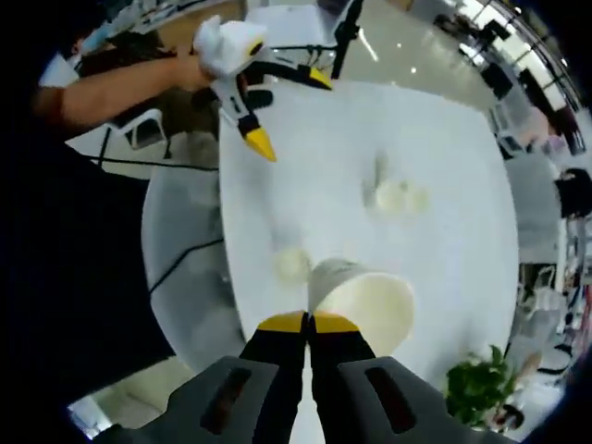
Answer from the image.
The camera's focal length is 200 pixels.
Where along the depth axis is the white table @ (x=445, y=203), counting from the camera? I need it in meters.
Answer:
0.473 m
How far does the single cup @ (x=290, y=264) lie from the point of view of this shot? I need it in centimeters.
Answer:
33.7 cm
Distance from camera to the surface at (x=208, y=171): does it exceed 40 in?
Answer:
no
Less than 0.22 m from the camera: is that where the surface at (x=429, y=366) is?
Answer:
no
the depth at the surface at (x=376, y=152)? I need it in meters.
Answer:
0.468 m
